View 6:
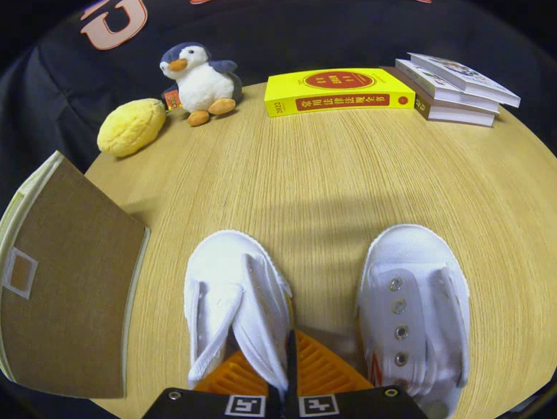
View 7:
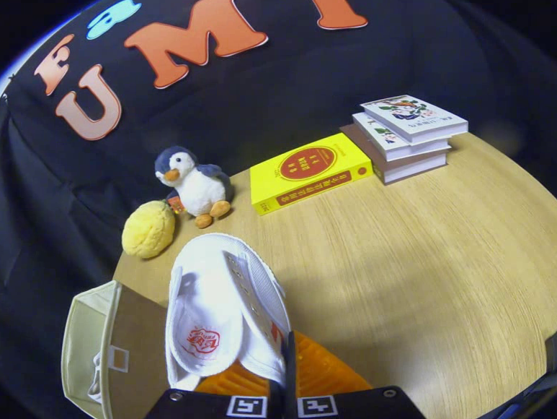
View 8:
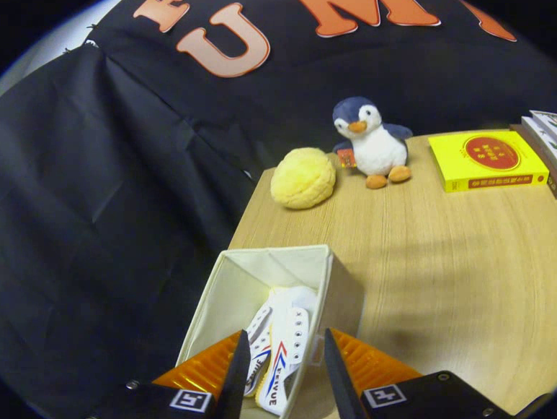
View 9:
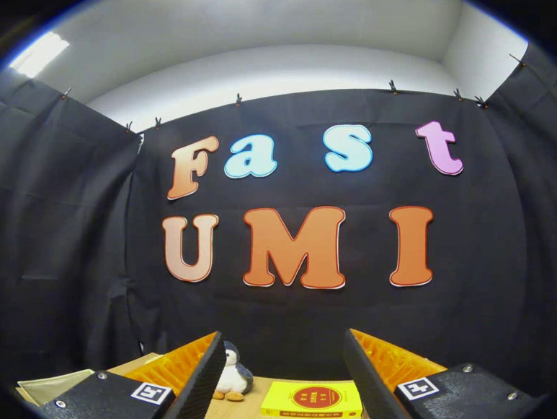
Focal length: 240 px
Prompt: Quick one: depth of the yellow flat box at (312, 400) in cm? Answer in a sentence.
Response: The yellow flat box at (312, 400) sits about 39.7 centimetres away.

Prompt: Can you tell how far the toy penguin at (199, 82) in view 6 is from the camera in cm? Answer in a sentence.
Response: It's 37.8 centimetres away.

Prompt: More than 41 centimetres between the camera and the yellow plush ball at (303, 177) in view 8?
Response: Yes

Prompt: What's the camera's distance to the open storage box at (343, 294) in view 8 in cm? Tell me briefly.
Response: 26.3 centimetres or so.

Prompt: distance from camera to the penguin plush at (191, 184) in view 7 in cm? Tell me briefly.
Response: Somewhere near 52.3 centimetres.

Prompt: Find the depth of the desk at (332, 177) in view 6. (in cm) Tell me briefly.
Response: About 26.5 centimetres.

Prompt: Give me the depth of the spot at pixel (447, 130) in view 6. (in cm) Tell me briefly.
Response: 28.4 centimetres from the camera.

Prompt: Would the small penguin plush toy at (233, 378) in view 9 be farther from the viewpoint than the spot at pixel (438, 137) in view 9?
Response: No

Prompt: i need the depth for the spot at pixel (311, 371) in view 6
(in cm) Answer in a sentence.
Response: Its depth is about 8.3 centimetres.

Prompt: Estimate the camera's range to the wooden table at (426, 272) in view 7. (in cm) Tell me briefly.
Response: Somewhere near 26.8 centimetres.

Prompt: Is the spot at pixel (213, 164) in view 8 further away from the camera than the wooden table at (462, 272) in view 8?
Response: Yes

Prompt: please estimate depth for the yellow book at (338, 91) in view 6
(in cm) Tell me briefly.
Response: About 33.8 centimetres from the camera.

